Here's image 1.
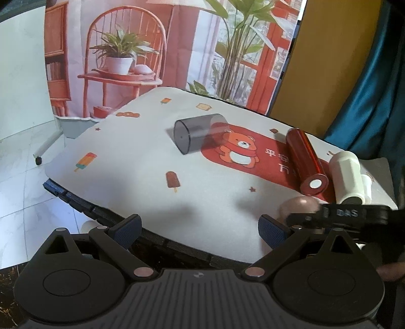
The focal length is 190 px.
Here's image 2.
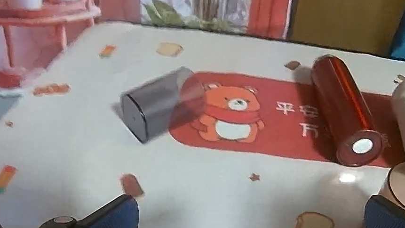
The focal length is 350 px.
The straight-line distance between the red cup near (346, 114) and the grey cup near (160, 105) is 0.234 m.
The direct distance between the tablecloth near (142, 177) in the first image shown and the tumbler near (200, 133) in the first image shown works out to 0.132 m.
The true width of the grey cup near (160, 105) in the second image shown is 0.069 m.
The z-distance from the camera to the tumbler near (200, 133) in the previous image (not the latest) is 0.344 m.
